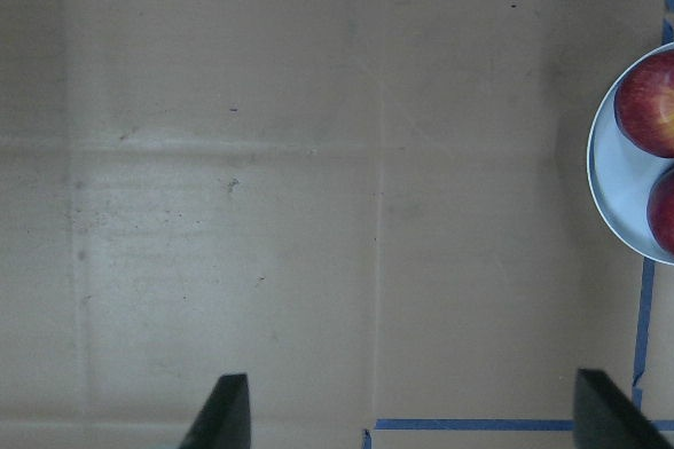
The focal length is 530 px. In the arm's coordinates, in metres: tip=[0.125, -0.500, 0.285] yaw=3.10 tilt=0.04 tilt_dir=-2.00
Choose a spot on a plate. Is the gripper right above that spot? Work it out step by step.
Plate: pixel (622, 172)
Going straight down, the gripper lands at: (380, 242)
Error right in the picture: about 0.200 m
Error up in the picture: about 0.055 m
Picture right, in the arm's axes = (cos(yaw), sin(yaw)) = (cos(3.10), sin(3.10)) = (-0.999, 0.042)
Picture up, in the arm's axes = (-sin(yaw), cos(yaw)) = (-0.042, -0.999)
Move = error right * picture right + error up * picture up = 0.200 * (-0.999, 0.042) + 0.055 * (-0.042, -0.999) = (-0.202, -0.047) m
Target = tip + move = (0.125, -0.500) + (-0.202, -0.047) = (-0.077, -0.547) m
Distance to move = sqrt((-0.202)^2 + (-0.047)^2) = 0.207 m
Lined up (within 0.02 m)? 0.207 >= 0.02, so no
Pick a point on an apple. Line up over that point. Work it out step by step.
Apple: pixel (673, 101)
Going straight down, the gripper lands at: (380, 242)
Error right in the picture: about 0.203 m
Error up in the picture: about 0.107 m
Picture right, in the arm's axes = (cos(yaw), sin(yaw)) = (cos(3.10), sin(3.10)) = (-0.999, 0.042)
Picture up, in the arm's axes = (-sin(yaw), cos(yaw)) = (-0.042, -0.999)
Move = error right * picture right + error up * picture up = 0.203 * (-0.999, 0.042) + 0.107 * (-0.042, -0.999) = (-0.207, -0.098) m
Target = tip + move = (0.125, -0.500) + (-0.207, -0.098) = (-0.082, -0.598) m
Distance to move = sqrt((-0.207)^2 + (-0.098)^2) = 0.229 m
Lined up before the move (within 0.02 m)? 0.229 >= 0.02, so no
